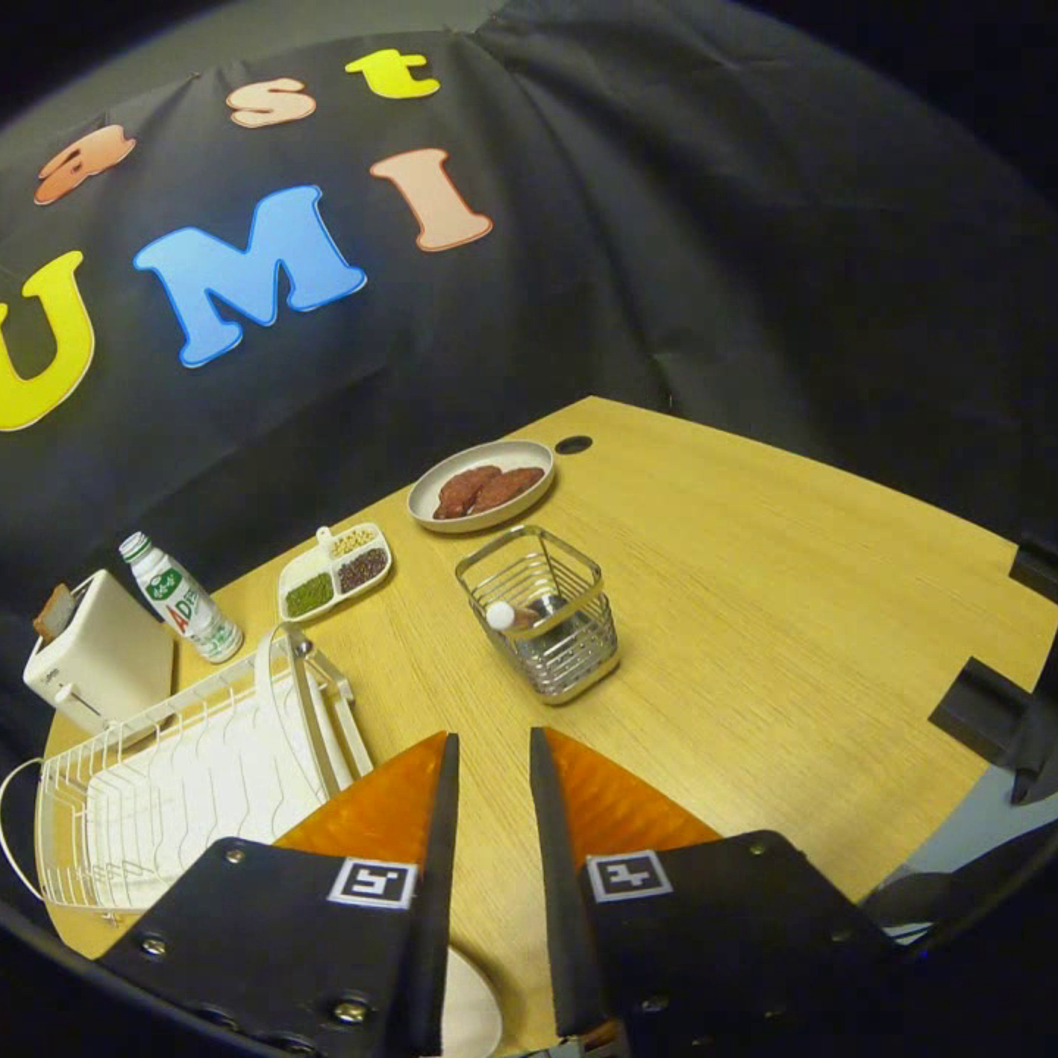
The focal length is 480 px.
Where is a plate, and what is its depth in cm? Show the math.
Position in the image: (510, 453)
Edge pixels: (410, 511), (554, 463)
Apparent size = √((554 − 410)² + (511 − 463)²) = 152 px
Physical size ≈ 19.5 cm
Distance = focal length × physical size ÷ apparent size = 480 × 19.5 ÷ 152 = 61.6 cm
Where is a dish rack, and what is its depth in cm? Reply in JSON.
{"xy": [216, 766], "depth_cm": 33.3}
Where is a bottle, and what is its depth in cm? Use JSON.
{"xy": [182, 604], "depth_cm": 43.6}
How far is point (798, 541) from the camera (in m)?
0.343
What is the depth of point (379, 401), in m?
0.802
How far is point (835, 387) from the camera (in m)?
0.657
